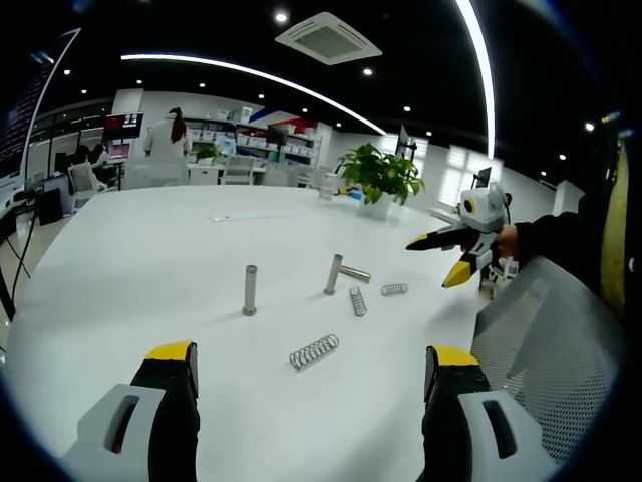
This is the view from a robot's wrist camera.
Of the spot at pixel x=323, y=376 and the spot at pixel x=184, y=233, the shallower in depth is the spot at pixel x=323, y=376.
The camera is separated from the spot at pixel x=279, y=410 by 5.0 inches.
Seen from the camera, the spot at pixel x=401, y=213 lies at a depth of 52.0 inches.
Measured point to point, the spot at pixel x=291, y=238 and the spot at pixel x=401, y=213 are 42.0 inches apart.
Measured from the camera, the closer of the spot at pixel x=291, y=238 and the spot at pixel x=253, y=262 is the spot at pixel x=253, y=262.
